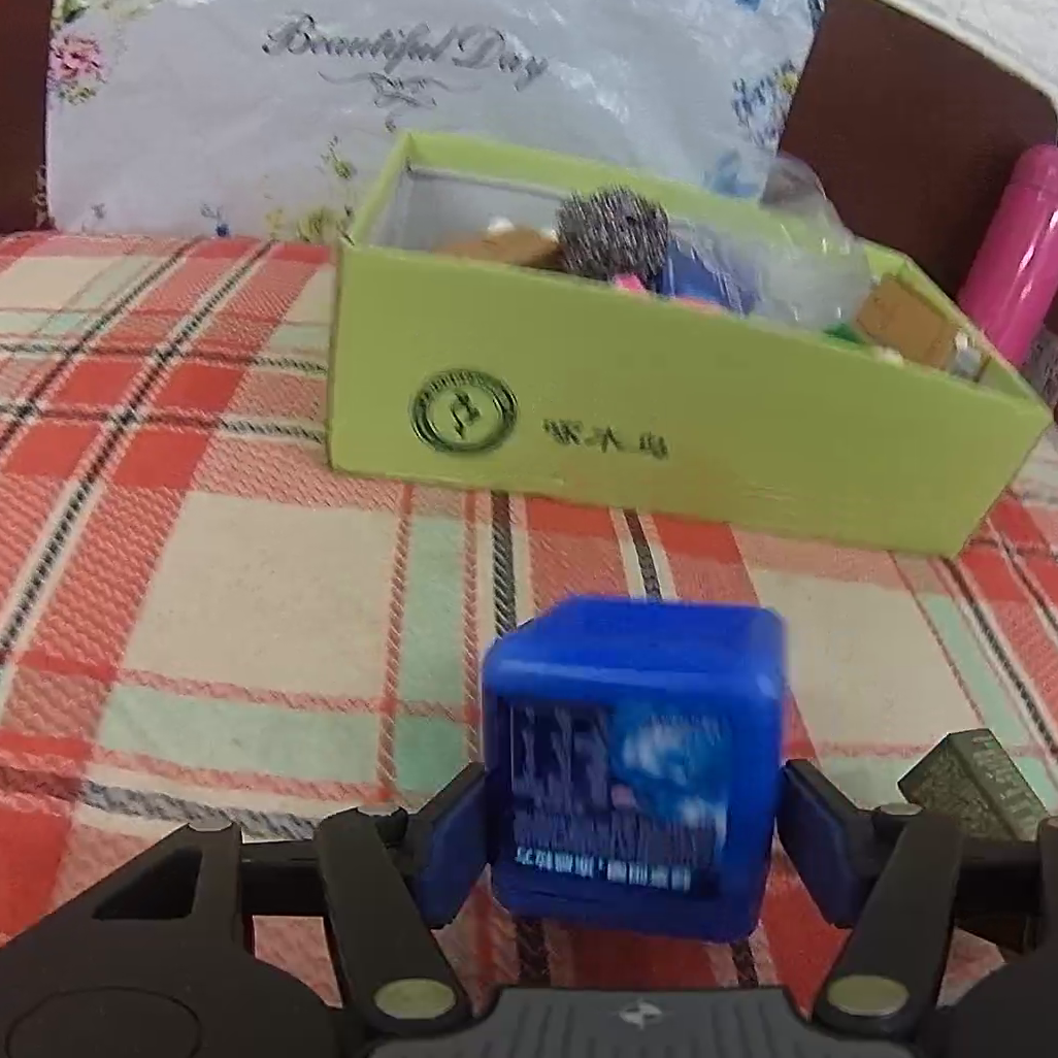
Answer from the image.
Operator: 20 millimeters of clearance, enough for the blue cube-shaped box at (635, 768)?
[A] Yes [B] No
Robot: B
Operator: From the lime-green cardboard box at (651, 428), how far is the flowered plastic bag at (403, 67)?
[A] 305 millimeters [B] 142 millimeters [C] 66 millimeters [D] 31 millimeters
Robot: A
